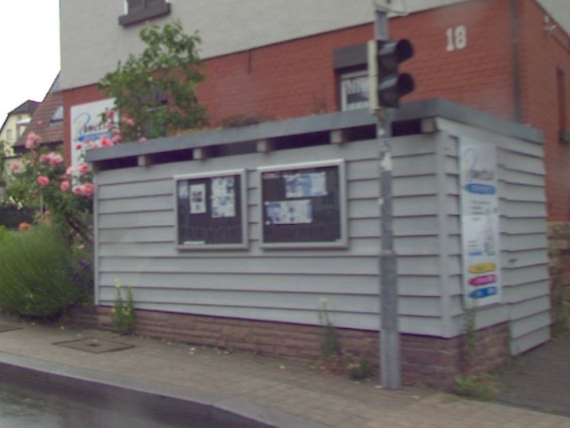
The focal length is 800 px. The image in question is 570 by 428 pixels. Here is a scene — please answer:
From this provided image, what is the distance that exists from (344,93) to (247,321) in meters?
4.30

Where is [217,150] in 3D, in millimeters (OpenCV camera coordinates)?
(-743, -672, 8617)

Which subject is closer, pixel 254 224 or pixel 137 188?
pixel 254 224

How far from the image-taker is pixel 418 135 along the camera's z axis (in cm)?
701

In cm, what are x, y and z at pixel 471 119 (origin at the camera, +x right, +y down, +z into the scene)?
(160, -80, 714)

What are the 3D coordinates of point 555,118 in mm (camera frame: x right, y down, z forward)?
(3482, -1206, 10838)

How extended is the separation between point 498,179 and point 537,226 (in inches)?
54.6

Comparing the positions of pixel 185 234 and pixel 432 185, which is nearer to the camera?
pixel 432 185

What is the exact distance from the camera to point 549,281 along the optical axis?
9417 mm

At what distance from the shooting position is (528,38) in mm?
9699

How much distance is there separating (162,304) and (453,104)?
3810 mm

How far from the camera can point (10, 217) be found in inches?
1138

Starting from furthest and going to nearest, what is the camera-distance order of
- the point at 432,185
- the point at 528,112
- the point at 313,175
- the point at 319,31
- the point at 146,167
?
the point at 319,31
the point at 528,112
the point at 146,167
the point at 313,175
the point at 432,185

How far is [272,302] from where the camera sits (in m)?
7.91

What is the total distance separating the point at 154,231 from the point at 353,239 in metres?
2.57

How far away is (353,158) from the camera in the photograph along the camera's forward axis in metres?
7.37

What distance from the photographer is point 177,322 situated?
8.60 metres

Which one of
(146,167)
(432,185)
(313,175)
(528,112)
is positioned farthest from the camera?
(528,112)

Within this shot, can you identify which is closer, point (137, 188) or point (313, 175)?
point (313, 175)

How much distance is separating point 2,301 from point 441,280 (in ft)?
19.7

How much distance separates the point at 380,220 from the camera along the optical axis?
723 centimetres

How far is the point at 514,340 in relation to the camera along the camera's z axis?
321 inches

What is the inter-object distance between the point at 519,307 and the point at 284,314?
242cm
